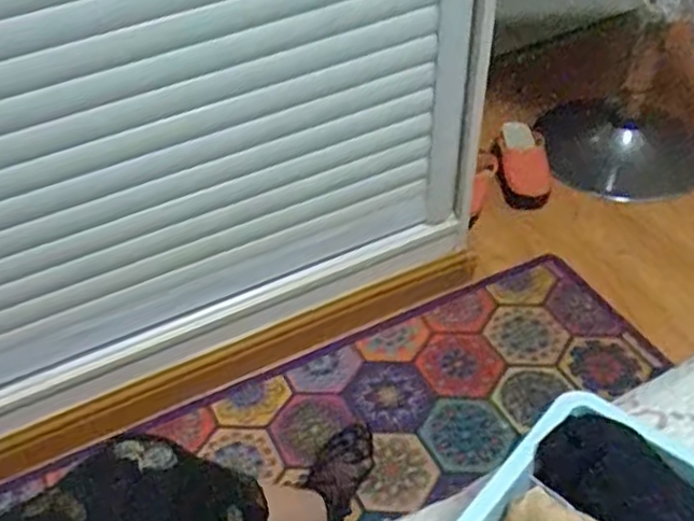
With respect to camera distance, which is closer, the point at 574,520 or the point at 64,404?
the point at 574,520

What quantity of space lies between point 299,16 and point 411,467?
635 mm

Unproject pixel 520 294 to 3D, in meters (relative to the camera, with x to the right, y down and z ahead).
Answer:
(0.295, 0.058, 1.263)

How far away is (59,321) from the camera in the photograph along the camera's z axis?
3.200 ft

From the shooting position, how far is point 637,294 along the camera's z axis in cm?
125.0

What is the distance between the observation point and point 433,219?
3.860ft

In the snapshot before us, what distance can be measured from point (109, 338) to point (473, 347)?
1.875 ft

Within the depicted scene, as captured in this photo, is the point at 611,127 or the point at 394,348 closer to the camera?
the point at 394,348

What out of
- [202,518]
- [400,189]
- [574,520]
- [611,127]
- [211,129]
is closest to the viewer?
[574,520]

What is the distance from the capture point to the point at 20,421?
1.010 m

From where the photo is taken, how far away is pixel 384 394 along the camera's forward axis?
1.142m

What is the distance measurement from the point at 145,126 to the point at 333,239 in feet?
1.215

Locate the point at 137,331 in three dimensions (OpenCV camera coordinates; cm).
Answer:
(-30.3, 10.2, 103.9)

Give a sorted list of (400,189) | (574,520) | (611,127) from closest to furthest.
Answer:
1. (574,520)
2. (400,189)
3. (611,127)

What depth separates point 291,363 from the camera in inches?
46.70

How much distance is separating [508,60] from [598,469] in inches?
53.15

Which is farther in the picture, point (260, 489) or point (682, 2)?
point (682, 2)

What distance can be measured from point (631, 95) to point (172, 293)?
95.6 cm

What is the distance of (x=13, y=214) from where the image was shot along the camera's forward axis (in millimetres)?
836

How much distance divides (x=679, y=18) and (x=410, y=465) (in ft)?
2.701

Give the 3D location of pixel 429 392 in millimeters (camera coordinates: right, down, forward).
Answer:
(129, 206, 1148)

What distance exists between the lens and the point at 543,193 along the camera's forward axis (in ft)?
4.578

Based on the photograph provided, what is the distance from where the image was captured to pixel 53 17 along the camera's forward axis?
0.721 m
